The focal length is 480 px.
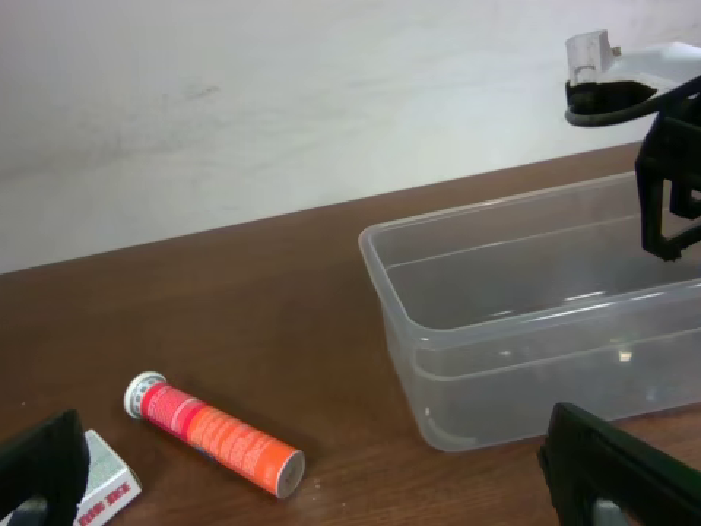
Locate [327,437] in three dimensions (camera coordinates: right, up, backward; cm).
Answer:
(-1.5, -11.1, -30.2)

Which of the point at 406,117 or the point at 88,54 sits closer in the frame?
the point at 88,54

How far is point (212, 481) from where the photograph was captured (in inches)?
11.07

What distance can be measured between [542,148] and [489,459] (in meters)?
0.500

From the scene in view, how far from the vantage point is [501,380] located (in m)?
0.260

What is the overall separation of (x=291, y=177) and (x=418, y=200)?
0.165 metres

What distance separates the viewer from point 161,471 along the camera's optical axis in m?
0.291

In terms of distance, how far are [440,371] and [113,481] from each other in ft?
0.643

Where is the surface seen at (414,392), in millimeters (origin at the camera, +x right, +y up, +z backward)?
(35, -73, -269)

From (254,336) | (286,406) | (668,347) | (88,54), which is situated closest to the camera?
(668,347)

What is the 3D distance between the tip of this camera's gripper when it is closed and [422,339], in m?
0.150

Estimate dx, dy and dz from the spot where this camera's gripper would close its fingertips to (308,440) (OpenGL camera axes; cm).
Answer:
(-2.0, -7.9, -20.6)

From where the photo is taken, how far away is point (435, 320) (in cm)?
38.1

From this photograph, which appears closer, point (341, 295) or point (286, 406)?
point (286, 406)

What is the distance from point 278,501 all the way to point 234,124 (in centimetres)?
43.6

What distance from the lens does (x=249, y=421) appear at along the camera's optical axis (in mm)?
320

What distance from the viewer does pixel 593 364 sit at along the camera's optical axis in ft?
0.858

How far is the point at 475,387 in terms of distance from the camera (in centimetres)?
25.8

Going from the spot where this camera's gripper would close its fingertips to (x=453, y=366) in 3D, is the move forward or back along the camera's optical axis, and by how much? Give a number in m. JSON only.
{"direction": "forward", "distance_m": 0.152}

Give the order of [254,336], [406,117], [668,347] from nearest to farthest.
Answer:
1. [668,347]
2. [254,336]
3. [406,117]

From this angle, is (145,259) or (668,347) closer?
(668,347)

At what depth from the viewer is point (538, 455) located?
0.271 meters

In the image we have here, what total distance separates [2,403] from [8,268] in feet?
0.968

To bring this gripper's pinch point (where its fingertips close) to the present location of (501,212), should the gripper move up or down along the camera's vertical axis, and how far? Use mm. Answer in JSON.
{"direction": "up", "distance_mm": 70}

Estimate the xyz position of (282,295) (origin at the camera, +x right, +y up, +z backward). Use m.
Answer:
(-0.066, -0.032, -0.454)

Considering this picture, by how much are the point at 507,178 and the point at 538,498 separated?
455mm

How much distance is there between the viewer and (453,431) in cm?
27.4
